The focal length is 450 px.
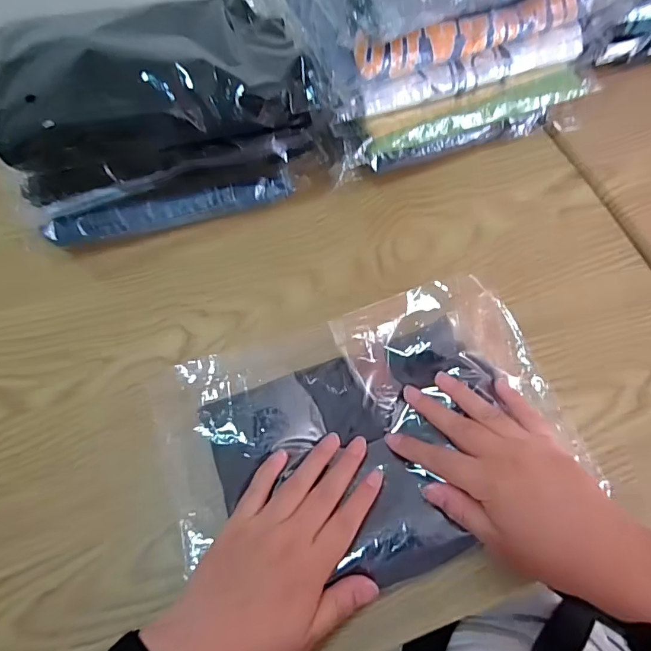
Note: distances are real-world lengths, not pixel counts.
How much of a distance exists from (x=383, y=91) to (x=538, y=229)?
0.198m

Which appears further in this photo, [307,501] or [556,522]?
[307,501]

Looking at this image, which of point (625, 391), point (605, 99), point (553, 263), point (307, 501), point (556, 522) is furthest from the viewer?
point (605, 99)

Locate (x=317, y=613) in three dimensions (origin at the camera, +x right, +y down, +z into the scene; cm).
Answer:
(-0.4, 17.2, 29.0)

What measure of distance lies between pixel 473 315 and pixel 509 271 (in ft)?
0.264

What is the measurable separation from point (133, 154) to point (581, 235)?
1.357ft

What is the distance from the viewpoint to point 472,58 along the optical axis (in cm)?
39.7

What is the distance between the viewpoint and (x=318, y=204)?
454mm

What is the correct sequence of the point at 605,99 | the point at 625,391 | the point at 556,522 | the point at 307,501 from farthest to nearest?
the point at 605,99 → the point at 625,391 → the point at 307,501 → the point at 556,522

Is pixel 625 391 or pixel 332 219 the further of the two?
pixel 332 219

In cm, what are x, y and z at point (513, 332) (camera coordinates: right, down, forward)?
(15.0, 0.4, 35.9)

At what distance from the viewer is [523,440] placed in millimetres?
309

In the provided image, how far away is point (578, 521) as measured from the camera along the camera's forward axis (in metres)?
0.267

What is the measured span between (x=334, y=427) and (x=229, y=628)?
0.447 feet

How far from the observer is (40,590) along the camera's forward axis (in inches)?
13.90

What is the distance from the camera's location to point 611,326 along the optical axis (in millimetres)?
394

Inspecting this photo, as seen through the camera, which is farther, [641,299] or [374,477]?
[641,299]

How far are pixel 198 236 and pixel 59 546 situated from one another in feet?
0.926

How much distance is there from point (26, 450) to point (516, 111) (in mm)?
537

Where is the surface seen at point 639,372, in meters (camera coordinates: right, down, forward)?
(0.262, 0.037, 0.376)

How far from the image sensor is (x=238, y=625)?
266 millimetres

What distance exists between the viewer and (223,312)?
1.384ft

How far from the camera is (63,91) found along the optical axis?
333 millimetres
